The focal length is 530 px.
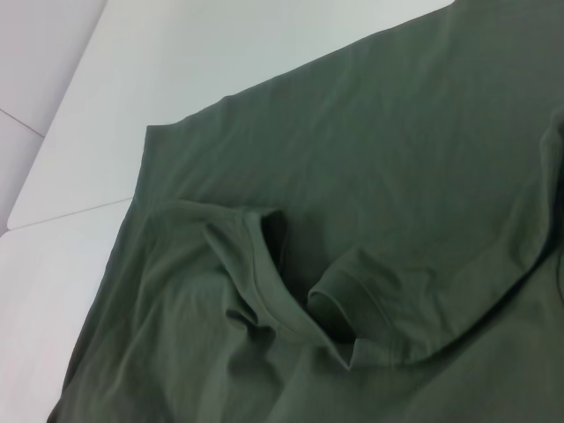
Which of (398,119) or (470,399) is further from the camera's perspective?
(398,119)

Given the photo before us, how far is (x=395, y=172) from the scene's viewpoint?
0.405 m

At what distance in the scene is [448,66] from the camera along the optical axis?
426mm

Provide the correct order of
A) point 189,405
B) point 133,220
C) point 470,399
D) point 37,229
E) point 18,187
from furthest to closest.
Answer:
point 18,187 > point 37,229 > point 133,220 > point 189,405 > point 470,399

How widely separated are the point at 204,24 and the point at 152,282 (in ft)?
1.362

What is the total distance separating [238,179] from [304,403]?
0.797 feet

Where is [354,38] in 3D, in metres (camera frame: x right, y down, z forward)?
(0.066, -0.171, 0.526)

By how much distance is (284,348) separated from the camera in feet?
1.271

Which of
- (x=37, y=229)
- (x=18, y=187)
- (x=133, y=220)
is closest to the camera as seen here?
(x=133, y=220)

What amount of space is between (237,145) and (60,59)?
64.6cm

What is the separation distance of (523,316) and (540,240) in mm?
46

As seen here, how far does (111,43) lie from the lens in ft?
3.240

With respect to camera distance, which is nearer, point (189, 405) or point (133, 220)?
point (189, 405)

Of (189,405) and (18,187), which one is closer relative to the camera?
(189,405)

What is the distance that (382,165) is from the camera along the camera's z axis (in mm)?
417

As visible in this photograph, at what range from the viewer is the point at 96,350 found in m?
0.526

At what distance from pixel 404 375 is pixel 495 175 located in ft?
0.462

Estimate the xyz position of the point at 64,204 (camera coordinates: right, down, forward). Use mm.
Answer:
(-320, -12, 774)

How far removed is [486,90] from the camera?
0.390 meters

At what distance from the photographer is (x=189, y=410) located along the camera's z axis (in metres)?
0.414

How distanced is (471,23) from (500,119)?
10.9 cm

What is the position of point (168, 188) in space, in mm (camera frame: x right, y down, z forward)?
(-134, -28, 604)

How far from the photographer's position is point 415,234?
365 mm
